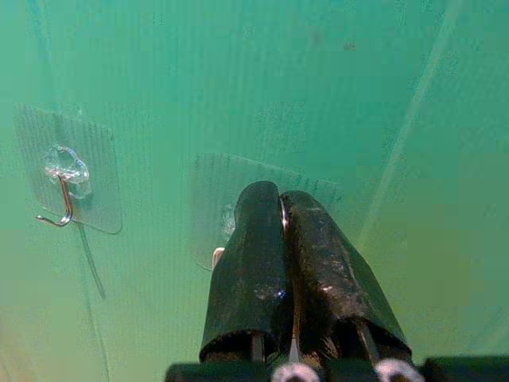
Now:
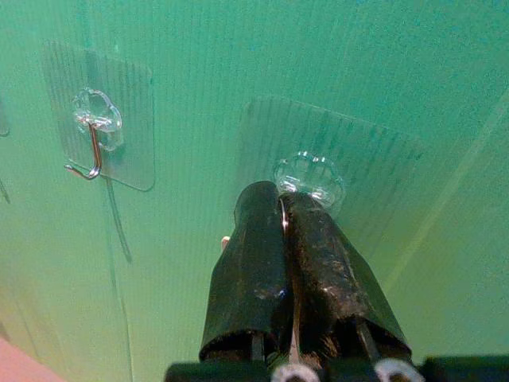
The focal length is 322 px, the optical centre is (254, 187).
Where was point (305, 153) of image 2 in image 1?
hidden
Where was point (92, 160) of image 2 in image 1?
[64, 208]
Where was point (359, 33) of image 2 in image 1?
[277, 102]
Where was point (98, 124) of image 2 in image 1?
[67, 176]
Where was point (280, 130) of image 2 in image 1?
[224, 180]
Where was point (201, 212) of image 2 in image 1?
[165, 251]
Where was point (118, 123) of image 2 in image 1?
[86, 175]
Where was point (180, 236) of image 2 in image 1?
[148, 273]
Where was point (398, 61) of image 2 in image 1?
[309, 124]
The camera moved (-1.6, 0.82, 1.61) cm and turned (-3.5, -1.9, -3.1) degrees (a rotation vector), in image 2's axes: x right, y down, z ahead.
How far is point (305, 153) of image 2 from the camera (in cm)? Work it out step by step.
Match in image 1: hidden, so can't triangulate
Depth ≈ 10.9 cm
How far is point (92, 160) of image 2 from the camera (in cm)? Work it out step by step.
Match in image 1: (64, 208)
Lens distortion: small
Corrected for the turn = (64, 208) rotated by (3.5, 1.9, 3.1) degrees = (78, 178)
Shift in y = 178 − 160 = 18 px
Pixels from centre = 178 − 187 = -9 px
Depth = (focal length × move down − pixels from centre × move ahead) / shift = (322 × 0.82 − (-9) × 1.61) / 18 = (264.04 − (-14.49)) / 18 = 278.53 / 18 = 15.5 cm
